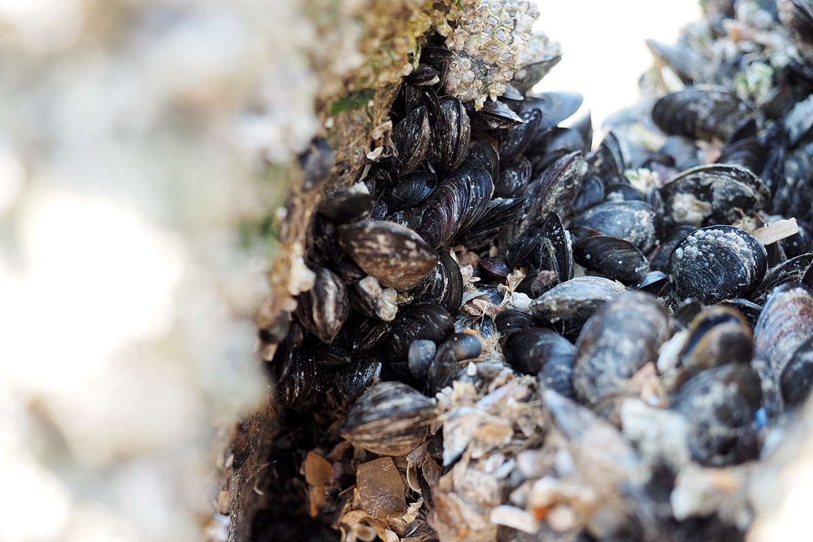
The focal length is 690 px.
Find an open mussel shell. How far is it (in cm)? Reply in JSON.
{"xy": [617, 345], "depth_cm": 20.1}
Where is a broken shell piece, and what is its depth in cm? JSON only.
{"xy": [381, 488], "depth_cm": 26.1}
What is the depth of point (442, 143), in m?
0.259
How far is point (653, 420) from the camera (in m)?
0.184
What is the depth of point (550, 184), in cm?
29.2
